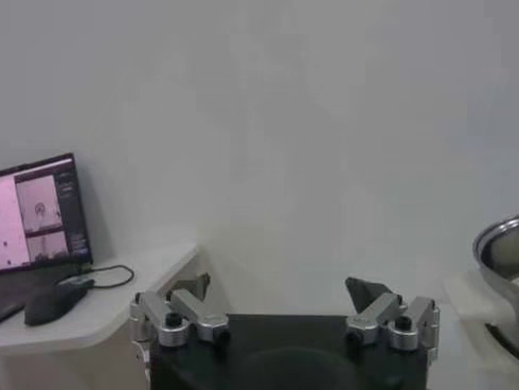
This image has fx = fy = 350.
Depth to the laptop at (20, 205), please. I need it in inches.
It's 32.3 in away.
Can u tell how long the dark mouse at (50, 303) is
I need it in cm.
12.1 cm.
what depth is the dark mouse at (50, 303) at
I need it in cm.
Around 52.2 cm.
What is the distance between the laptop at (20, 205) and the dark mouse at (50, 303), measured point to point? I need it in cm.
Just about 41.8 cm.
